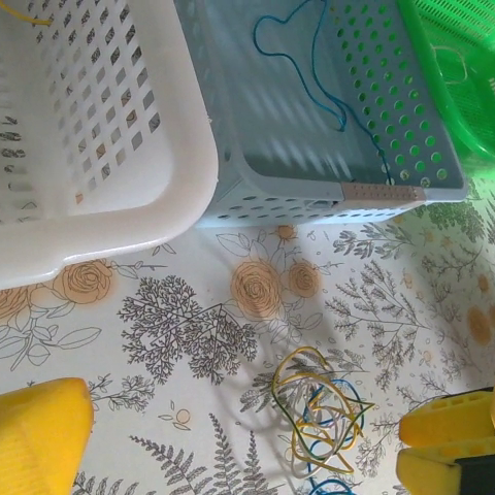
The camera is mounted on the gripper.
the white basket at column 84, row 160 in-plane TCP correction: Left: 0.100m, then up: 0.025m.
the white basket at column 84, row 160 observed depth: 0.197m.
